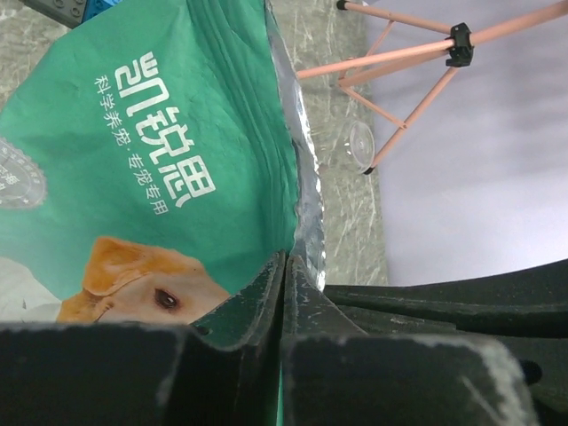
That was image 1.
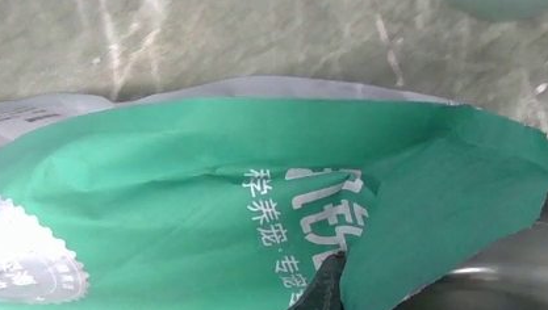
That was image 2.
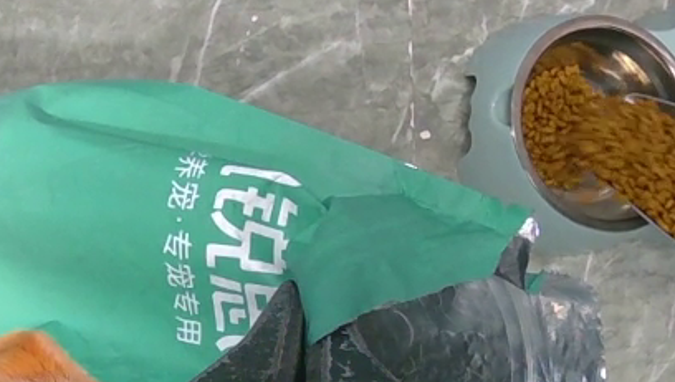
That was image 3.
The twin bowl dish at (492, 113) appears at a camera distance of 43.1 cm.
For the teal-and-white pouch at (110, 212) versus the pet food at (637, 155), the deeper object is the pet food.
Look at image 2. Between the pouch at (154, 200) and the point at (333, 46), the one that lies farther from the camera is the point at (333, 46).
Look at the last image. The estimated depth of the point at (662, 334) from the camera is 49.1 cm.
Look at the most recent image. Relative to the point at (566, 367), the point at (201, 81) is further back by 24.2 cm.
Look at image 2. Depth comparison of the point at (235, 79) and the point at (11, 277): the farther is the point at (235, 79).
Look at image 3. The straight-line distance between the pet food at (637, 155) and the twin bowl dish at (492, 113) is 8.7 cm.
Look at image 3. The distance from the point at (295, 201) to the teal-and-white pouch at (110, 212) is 5.7 cm.
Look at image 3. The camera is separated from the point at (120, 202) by 19.2 cm.
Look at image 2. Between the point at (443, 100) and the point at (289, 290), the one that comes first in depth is the point at (289, 290).
